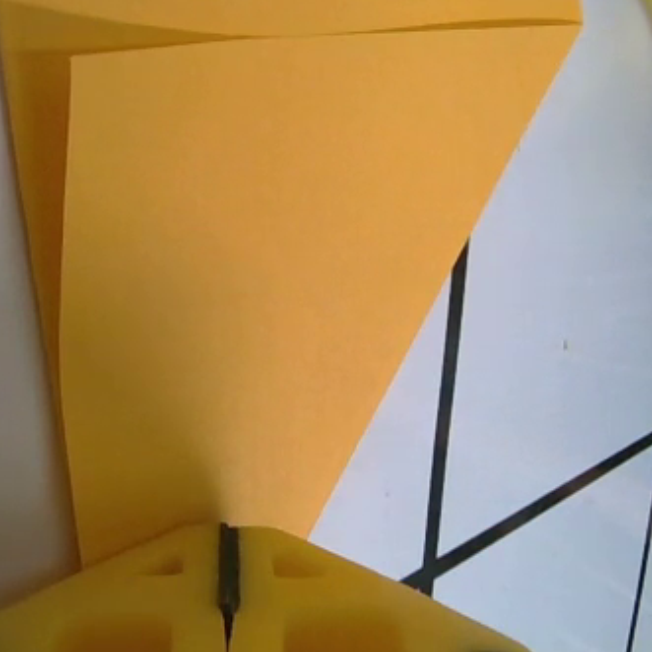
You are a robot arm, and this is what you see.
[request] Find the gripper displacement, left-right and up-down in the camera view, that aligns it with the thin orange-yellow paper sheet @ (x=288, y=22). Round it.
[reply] right 1 centimetre and up 6 centimetres
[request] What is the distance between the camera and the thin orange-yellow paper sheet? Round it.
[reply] 9 centimetres
